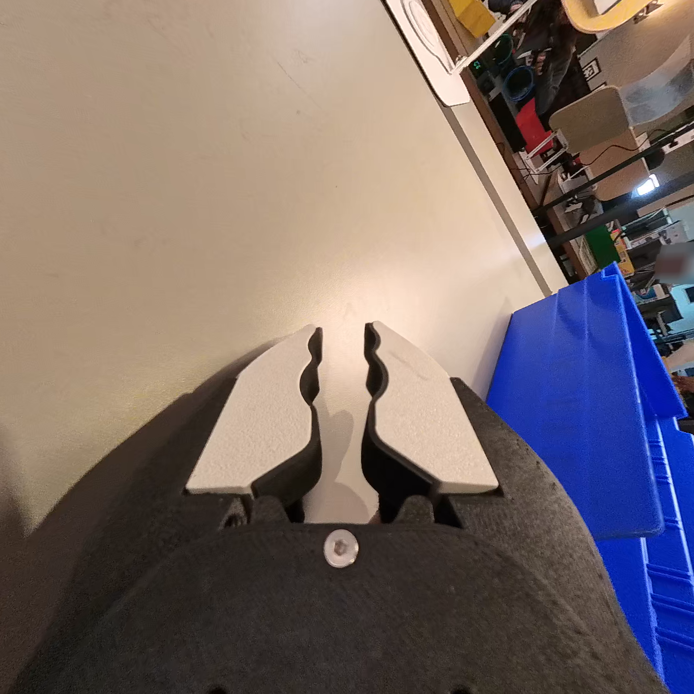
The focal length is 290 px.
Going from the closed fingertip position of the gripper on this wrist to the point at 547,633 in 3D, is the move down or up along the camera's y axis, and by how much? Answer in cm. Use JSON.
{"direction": "down", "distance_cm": 4.9}

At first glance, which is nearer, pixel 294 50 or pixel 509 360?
pixel 294 50

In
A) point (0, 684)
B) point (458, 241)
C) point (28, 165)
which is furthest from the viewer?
point (458, 241)

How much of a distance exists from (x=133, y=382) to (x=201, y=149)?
0.404 feet

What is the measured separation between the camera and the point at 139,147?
0.429 feet

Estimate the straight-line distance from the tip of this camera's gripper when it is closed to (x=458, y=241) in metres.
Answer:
0.24

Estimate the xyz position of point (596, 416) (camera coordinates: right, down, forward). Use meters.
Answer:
(0.146, 0.041, 0.171)

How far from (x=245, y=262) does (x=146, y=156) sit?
60mm

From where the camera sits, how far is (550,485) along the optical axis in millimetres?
64

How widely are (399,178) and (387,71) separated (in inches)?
6.04

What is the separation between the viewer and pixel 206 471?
2.61 inches

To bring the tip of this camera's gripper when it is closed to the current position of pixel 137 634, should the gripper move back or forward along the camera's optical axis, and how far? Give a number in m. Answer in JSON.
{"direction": "back", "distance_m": 0.104}

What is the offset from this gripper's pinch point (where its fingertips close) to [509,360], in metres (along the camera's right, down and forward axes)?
(0.160, 0.021, 0.141)

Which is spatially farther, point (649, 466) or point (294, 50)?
point (294, 50)

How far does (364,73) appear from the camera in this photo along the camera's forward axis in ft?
0.94

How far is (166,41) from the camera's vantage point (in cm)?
15.4

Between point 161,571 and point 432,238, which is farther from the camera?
point 432,238

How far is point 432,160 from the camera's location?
336 millimetres

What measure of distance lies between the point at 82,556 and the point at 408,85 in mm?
482

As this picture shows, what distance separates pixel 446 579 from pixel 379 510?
0.12m

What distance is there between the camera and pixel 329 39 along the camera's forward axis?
10.28 inches

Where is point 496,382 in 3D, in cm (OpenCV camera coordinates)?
(13.9, 3.3, 27.1)

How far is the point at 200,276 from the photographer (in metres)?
0.13

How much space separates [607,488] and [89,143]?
0.898 feet

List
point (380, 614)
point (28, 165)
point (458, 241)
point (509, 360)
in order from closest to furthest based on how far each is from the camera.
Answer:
point (380, 614), point (28, 165), point (509, 360), point (458, 241)

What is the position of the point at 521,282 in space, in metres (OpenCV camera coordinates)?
(0.252, -0.093, 0.421)

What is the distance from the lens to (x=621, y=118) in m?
1.29
